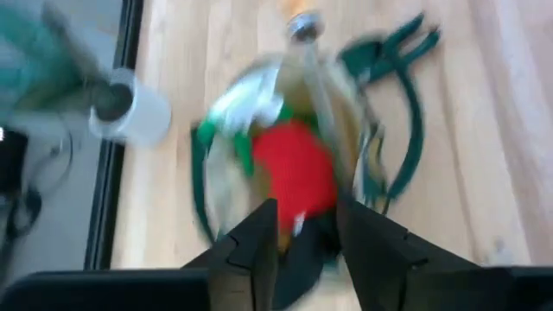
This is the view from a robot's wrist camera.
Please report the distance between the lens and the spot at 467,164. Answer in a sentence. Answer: Relative to the camera, the spot at 467,164 sits at a depth of 295 millimeters.
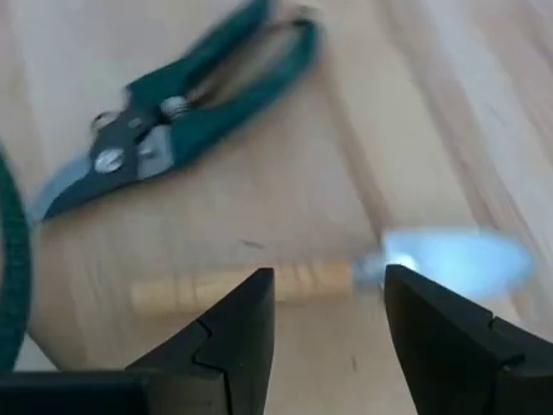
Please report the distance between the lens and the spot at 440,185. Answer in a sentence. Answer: Relative to the camera, the spot at 440,185 sits at a depth of 189 millimeters.
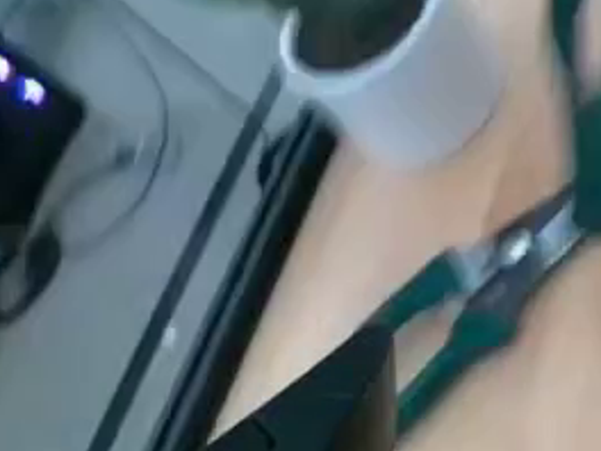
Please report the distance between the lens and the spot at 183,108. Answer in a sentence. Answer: Relative to the camera, the spot at 183,108 sits at a depth of 2239 millimeters.
